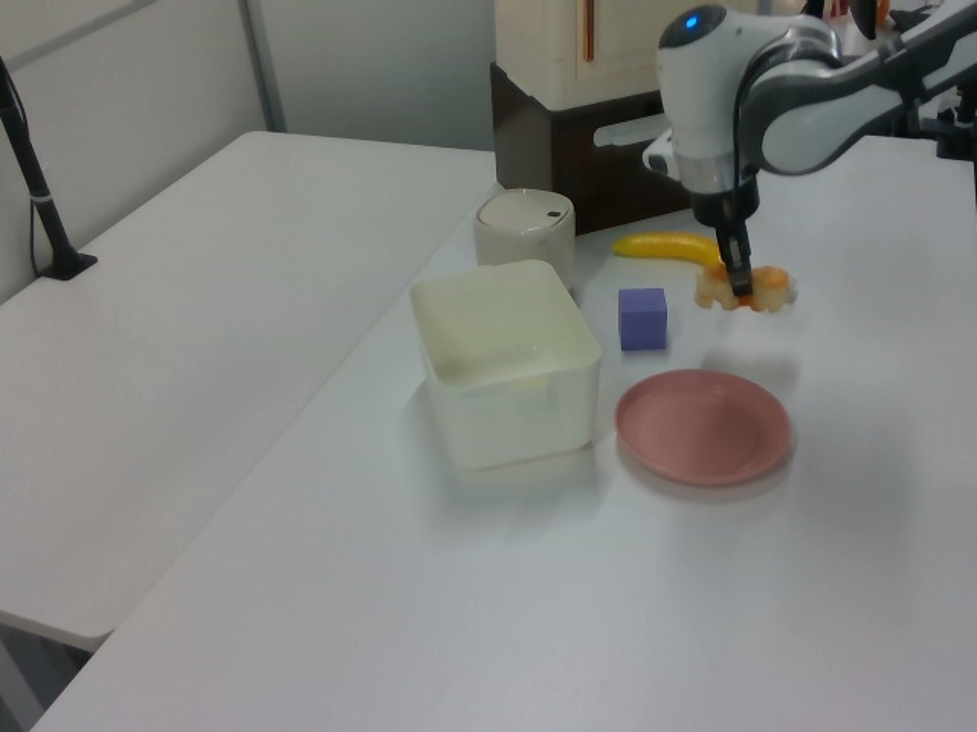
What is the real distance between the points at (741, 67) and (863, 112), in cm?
14.2
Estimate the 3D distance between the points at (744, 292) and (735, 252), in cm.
9.4
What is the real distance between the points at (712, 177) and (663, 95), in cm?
10.4
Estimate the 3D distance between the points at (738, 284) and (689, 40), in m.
0.333
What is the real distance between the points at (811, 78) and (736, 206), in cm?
20.6
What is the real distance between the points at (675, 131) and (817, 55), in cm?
16.4
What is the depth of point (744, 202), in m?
1.029
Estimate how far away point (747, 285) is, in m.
1.140
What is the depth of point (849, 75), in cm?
82.6
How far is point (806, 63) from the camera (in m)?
0.864
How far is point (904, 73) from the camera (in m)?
0.811
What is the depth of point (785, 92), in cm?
84.0
